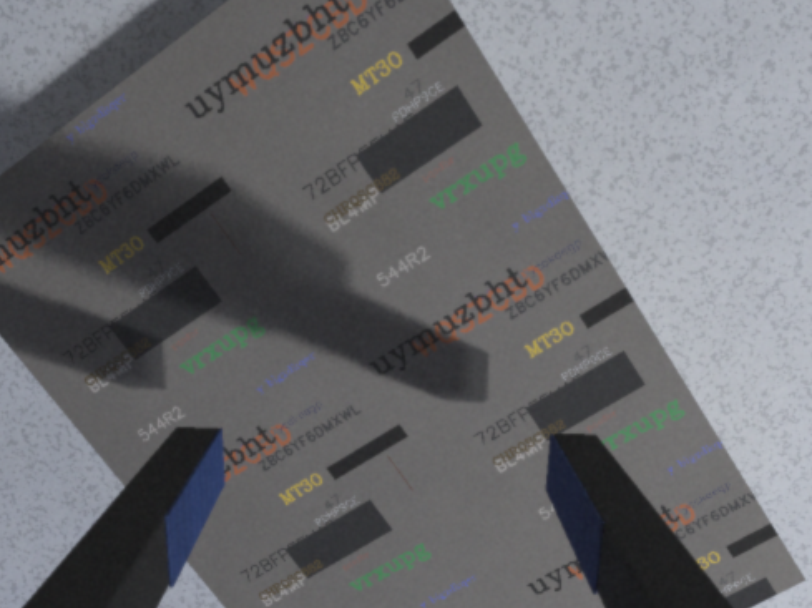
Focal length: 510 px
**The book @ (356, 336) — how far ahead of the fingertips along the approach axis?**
2.7 centimeters.

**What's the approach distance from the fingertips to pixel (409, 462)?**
2.6 centimeters.

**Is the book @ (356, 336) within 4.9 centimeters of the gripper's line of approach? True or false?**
True.

